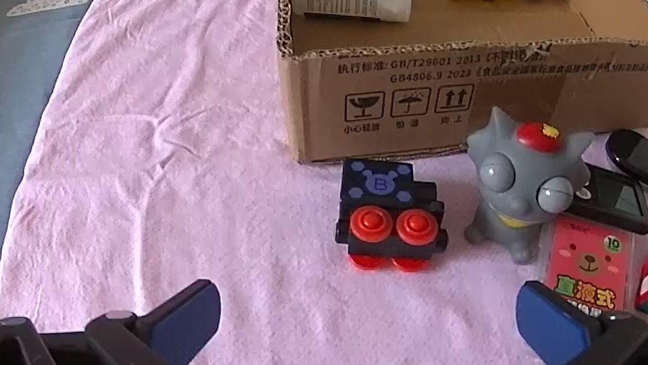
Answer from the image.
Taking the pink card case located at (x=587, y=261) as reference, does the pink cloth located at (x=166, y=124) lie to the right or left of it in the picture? left
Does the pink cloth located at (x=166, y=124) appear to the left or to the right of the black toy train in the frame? left
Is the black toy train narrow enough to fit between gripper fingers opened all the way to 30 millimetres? no
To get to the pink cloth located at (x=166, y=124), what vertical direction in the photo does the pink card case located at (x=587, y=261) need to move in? up
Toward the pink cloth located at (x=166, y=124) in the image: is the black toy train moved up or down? up
